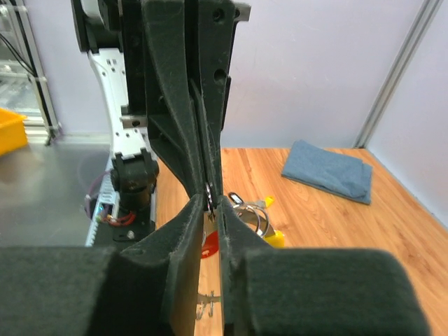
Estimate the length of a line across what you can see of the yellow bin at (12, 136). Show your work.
Physical span: about 9.8 cm
Opposite edges: (13, 113), (13, 150)
Apparent span = 150 - 113 = 37 px
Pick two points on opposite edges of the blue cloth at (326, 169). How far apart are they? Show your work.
Physical span: about 23.7 cm
Opposite edges: (288, 157), (370, 184)
Apparent span = sqrt((370 - 288)^2 + (184 - 157)^2) = 86 px
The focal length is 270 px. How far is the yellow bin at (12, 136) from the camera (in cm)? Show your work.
Depth = focal length * physical span / apparent span = 270 * 9.8 / 37 = 71.5 cm
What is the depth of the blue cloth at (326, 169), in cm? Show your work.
Depth = focal length * physical span / apparent span = 270 * 23.7 / 86 = 74.4 cm
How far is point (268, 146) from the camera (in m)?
0.953
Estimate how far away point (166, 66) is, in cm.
14.9
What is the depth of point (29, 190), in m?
0.618
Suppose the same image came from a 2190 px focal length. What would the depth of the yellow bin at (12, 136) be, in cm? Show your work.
Depth = focal length * physical span / apparent span = 2190 * 9.8 / 37 = 580.1 cm
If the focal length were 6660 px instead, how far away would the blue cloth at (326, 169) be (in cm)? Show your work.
Depth = focal length * physical span / apparent span = 6660 * 23.7 / 86 = 1835.4 cm
